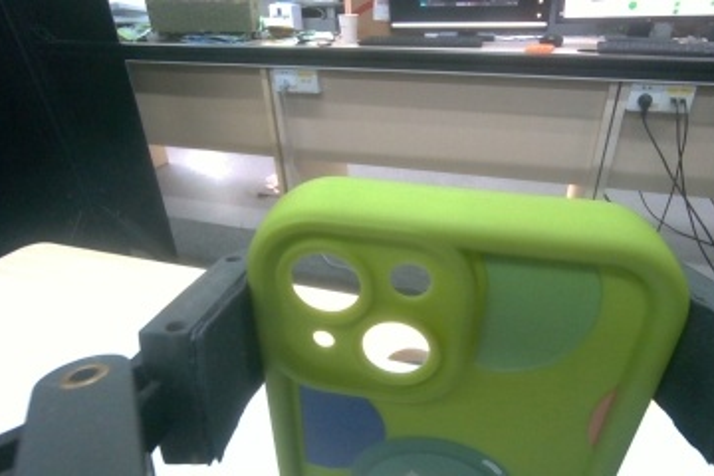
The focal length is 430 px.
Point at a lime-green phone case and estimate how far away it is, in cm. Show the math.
Position in the image: (480, 371)
Endpoints: (258, 327), (681, 327)
Span in pixels = 681 − 258 = 423 px
True span ≈ 7.7 cm
Depth = focal length × true span / span in pixels = 430 × 7.7 / 423 = 7.8 cm
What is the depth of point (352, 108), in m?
1.557
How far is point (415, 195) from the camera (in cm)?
7.9
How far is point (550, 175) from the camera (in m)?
1.519
